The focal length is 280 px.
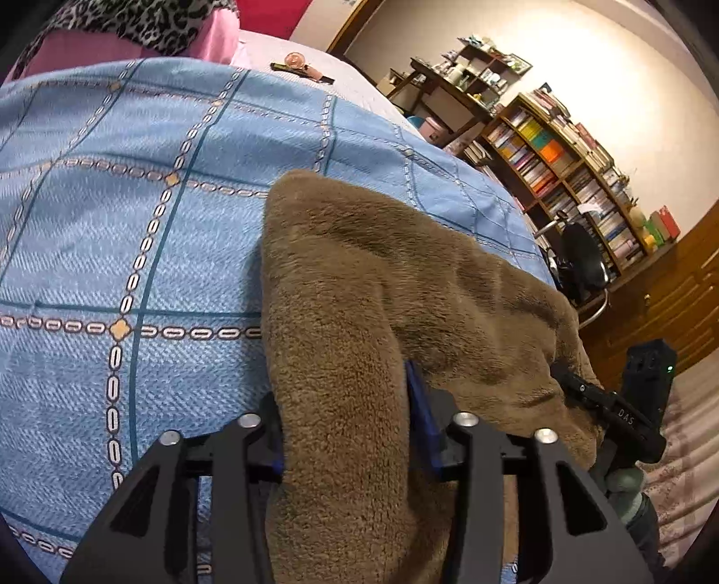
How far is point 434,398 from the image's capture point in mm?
91

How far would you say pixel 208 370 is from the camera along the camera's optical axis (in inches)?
5.01

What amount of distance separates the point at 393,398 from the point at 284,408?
3.8 cm

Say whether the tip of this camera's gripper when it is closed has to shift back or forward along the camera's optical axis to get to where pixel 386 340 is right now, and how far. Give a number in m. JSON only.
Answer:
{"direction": "back", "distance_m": 0.025}

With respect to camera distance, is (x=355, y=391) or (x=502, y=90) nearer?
(x=355, y=391)

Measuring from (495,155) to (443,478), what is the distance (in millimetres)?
2518

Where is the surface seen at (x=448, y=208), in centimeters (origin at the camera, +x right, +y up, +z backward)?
(13.0, 12.5, -36.3)

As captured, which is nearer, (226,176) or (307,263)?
(307,263)

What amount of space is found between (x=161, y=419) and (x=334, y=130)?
324 mm

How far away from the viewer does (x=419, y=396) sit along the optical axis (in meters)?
0.093

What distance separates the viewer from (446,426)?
7.7cm

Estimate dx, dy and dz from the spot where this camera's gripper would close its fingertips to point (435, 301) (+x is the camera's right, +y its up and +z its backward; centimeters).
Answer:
(3.8, 3.3, -0.1)

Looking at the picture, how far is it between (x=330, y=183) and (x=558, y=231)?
1.940 metres

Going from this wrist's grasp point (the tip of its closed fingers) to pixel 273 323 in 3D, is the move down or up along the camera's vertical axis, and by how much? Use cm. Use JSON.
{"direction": "up", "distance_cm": 2.5}

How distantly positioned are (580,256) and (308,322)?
1702mm

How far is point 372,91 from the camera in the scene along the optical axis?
134.3cm

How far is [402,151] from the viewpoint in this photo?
356 mm

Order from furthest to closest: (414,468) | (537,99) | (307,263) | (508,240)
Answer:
(537,99)
(508,240)
(307,263)
(414,468)

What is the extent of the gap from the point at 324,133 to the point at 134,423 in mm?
313

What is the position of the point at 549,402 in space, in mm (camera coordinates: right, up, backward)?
(150, -82, -165)

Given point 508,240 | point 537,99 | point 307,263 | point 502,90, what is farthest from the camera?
point 502,90

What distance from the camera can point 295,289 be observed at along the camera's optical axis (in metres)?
0.105

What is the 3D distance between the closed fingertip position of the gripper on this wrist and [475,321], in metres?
0.071

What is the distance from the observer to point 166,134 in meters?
0.166

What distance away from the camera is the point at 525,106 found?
1532 millimetres

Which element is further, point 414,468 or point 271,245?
point 271,245

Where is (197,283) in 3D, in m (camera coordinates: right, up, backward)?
(-0.095, 0.008, -0.147)
